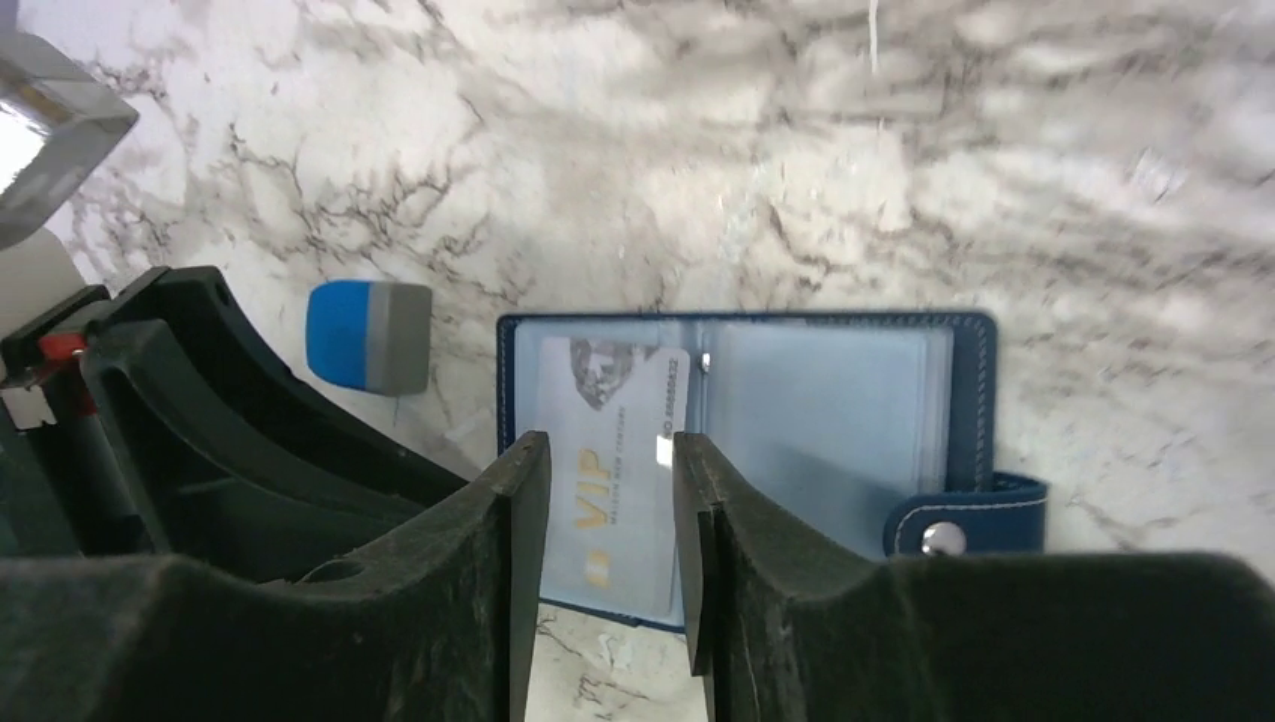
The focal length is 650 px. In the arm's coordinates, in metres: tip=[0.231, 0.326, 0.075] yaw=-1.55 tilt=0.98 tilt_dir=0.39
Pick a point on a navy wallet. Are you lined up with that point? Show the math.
Navy wallet: pixel (785, 406)
Spot straight below the gripper: (714, 425)
Gap right in the image ~ 0.025 m
Gap up in the image ~ 0.006 m
Image right, in the arm's axes = (cos(yaw), sin(yaw)) = (cos(-1.55), sin(-1.55)) = (0.021, -1.000)
Image up, in the arm's axes = (-sin(yaw), cos(yaw)) = (1.000, 0.021)
Move = gap right * image right + gap up * image up = 0.025 * (0.021, -1.000) + 0.006 * (1.000, 0.021) = (0.007, -0.025) m
Target = tip + move = (0.231, 0.326) + (0.007, -0.025) = (0.238, 0.301) m
Length of the move = sqrt(0.007**2 + (-0.025)**2) = 0.026 m
Lined up (within 0.02 m)? 0.026 >= 0.02, so no
